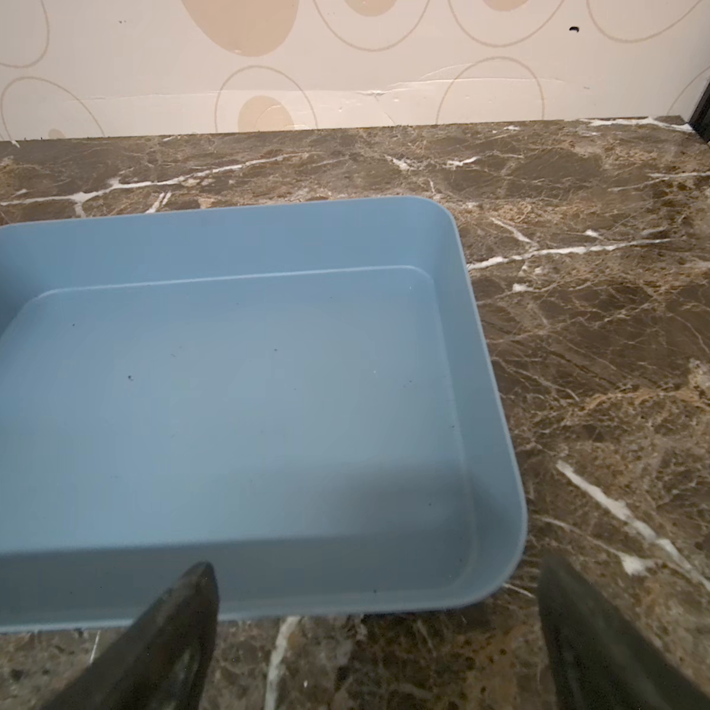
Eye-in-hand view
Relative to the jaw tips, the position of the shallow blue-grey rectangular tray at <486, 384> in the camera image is higher.
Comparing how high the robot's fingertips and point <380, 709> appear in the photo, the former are higher.
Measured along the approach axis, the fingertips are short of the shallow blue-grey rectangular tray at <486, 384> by 7 cm.
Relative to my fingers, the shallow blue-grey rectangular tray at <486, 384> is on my right.
